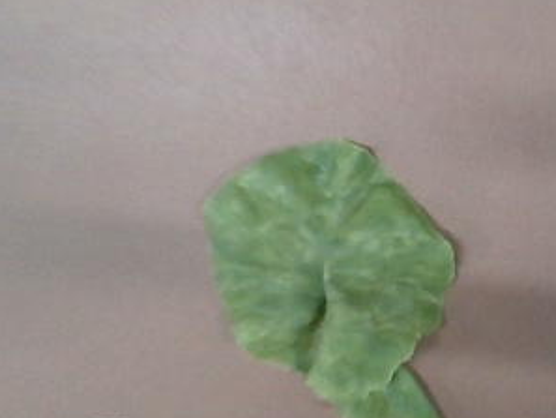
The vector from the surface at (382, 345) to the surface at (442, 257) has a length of 46 millimetres.
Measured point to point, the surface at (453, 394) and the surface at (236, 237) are 122 millimetres apart.
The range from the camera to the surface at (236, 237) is 332 millimetres.
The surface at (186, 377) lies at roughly 354 millimetres from the camera.
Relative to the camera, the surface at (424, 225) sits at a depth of 307 millimetres.
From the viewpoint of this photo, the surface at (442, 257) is 308 millimetres away.
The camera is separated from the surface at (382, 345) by 312 millimetres.
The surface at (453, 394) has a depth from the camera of 324 millimetres.
